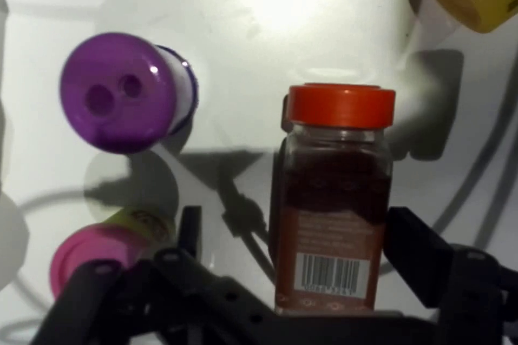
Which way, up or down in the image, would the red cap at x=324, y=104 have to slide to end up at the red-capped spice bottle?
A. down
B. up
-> A.
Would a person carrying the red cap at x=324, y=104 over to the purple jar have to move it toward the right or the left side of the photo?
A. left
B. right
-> A.
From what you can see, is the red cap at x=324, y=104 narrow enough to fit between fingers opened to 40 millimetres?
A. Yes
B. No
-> A.
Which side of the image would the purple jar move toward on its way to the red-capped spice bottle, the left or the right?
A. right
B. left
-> A.
